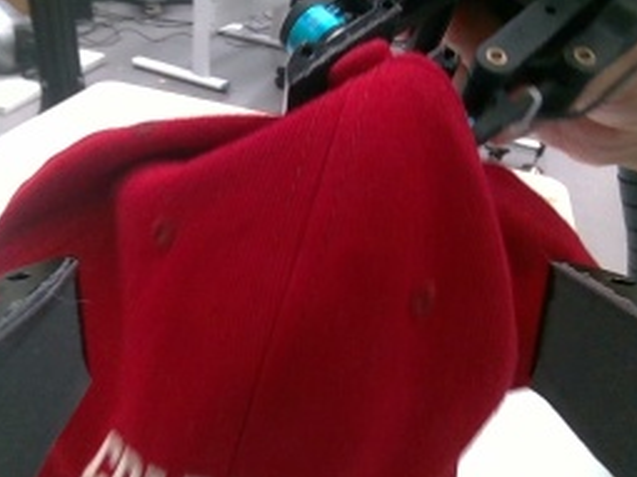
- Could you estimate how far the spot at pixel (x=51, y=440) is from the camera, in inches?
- roughly 3.0 in
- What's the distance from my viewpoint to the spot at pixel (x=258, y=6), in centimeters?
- roughly 268.2 cm
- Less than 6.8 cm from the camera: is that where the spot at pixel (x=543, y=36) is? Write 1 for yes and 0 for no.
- 0
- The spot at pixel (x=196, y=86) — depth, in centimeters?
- roughly 245.1 cm
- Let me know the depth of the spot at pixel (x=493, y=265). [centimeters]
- roughly 9.5 cm
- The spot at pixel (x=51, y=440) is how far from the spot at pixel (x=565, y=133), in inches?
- roughly 8.1 in
